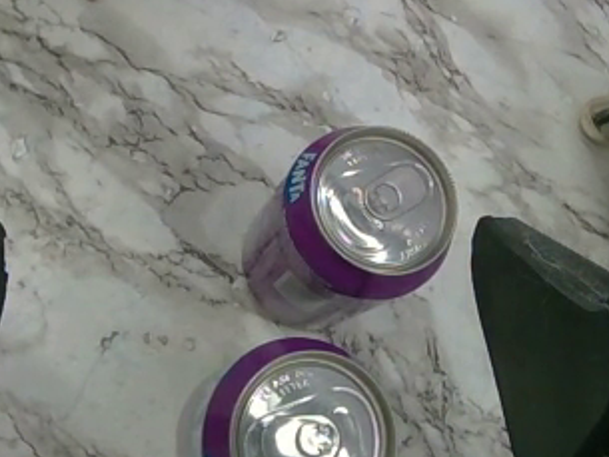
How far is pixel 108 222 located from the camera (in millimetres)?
366

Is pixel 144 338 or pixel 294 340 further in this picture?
pixel 144 338

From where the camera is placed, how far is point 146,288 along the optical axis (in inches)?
14.33

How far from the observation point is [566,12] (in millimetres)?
462

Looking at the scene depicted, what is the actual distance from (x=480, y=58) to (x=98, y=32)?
8.26 inches

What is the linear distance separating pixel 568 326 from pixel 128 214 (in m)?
0.288

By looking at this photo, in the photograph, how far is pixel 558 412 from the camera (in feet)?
0.368

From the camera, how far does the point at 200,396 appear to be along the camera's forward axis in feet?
1.176

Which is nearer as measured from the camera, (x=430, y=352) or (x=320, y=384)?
(x=320, y=384)

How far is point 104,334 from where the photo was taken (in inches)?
13.96

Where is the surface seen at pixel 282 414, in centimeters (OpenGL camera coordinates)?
(-0.7, -5.7, -25.2)

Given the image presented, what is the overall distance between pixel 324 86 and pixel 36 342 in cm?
18.9

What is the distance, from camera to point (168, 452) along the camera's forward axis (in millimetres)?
350

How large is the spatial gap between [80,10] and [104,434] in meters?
0.205

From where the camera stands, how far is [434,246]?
10.99 inches

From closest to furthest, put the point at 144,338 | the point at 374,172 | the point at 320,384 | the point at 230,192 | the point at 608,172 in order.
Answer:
1. the point at 320,384
2. the point at 374,172
3. the point at 144,338
4. the point at 230,192
5. the point at 608,172

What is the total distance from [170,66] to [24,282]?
12.7 cm

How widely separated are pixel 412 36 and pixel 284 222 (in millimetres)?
192

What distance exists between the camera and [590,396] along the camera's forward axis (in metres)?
0.101

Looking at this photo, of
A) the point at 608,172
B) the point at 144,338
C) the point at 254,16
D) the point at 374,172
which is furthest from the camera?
the point at 608,172

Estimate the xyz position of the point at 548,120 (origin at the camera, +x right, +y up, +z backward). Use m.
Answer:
(0.136, 0.061, -0.440)

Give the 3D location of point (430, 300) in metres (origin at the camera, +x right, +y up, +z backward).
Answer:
(0.062, -0.034, -0.396)

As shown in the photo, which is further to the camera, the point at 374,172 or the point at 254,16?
the point at 254,16
